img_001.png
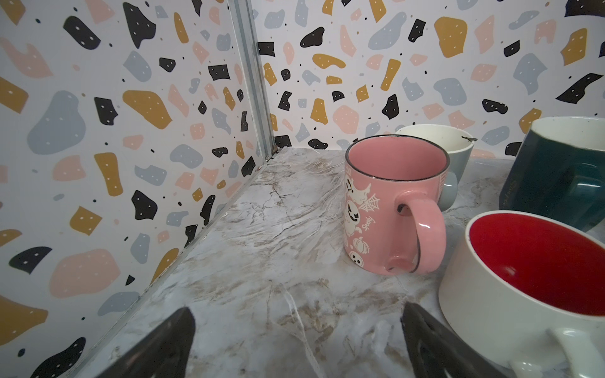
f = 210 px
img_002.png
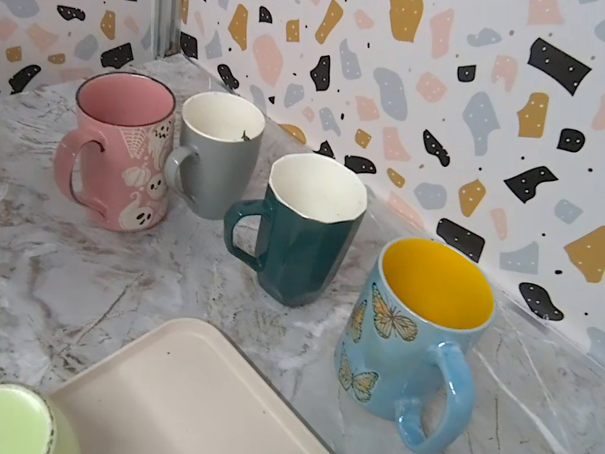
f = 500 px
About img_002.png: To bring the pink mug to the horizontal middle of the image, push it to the right.
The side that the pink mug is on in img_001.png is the right.
